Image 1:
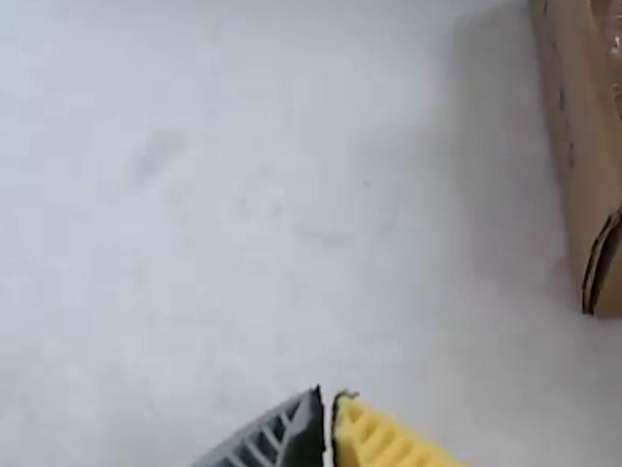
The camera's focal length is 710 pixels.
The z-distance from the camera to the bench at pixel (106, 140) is 27.3 cm.
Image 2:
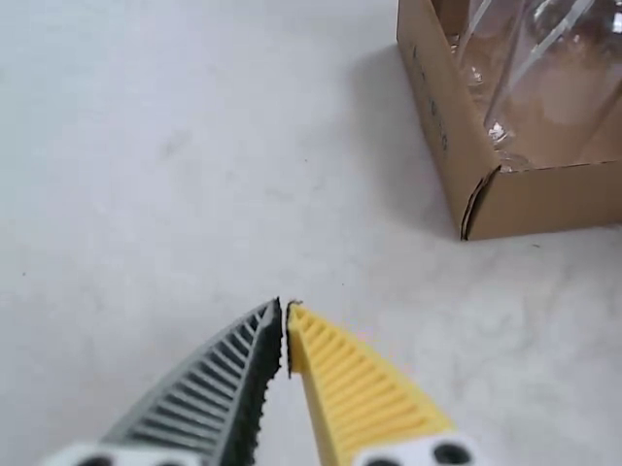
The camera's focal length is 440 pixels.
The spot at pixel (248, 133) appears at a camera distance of 25.1 cm.
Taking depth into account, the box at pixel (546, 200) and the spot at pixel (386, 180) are 7.3 cm apart.
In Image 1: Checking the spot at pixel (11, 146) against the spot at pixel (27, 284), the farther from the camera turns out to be the spot at pixel (11, 146).
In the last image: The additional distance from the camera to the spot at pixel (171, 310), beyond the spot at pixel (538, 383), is 3.0 cm.
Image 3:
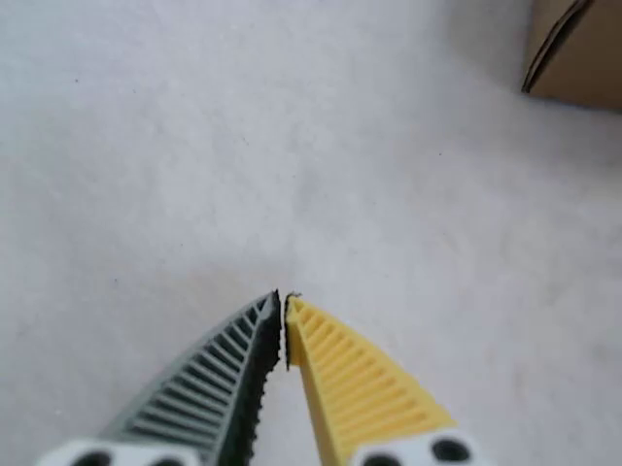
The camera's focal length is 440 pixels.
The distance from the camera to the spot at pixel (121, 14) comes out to 19.9 cm.
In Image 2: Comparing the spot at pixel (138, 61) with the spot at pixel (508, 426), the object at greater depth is the spot at pixel (138, 61).
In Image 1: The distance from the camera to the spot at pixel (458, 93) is 25.8 cm.
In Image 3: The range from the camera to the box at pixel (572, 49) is 14.6 cm.
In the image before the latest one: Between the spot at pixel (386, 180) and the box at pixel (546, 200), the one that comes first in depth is the box at pixel (546, 200).
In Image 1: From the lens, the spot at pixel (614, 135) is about 17.3 cm away.
